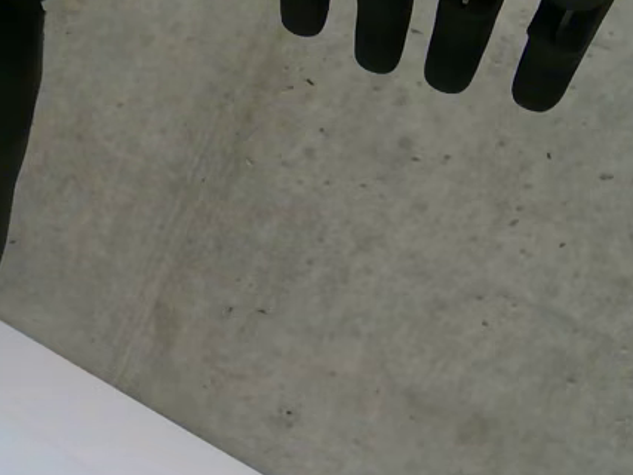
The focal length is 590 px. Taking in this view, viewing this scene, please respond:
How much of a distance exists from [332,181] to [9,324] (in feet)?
1.504

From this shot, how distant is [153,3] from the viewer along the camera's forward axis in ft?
2.329

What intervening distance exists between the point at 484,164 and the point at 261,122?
24.8 centimetres

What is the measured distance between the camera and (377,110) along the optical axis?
64.8cm

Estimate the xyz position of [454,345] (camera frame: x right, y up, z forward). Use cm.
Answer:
(14.4, -11.3, 62.0)

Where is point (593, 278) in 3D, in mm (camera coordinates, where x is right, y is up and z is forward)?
(275, -41, 596)

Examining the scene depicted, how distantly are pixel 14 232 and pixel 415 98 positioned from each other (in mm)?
528

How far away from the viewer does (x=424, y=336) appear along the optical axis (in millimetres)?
626

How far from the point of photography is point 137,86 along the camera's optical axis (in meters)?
0.709

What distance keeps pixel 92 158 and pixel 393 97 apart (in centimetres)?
37.2

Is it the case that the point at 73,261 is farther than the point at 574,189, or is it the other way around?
the point at 73,261

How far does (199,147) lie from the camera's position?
0.689m

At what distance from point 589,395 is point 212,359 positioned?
0.401 meters

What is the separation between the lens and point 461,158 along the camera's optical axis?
2.060ft

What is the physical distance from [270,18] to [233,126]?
0.425 ft

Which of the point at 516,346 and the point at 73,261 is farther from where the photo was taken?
the point at 73,261

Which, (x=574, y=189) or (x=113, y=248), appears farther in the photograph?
(x=113, y=248)

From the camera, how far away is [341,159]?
654 millimetres

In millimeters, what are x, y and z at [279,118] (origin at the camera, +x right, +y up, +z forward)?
(-43, 135, 671)

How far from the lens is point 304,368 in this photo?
65.0cm

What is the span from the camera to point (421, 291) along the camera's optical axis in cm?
62.9
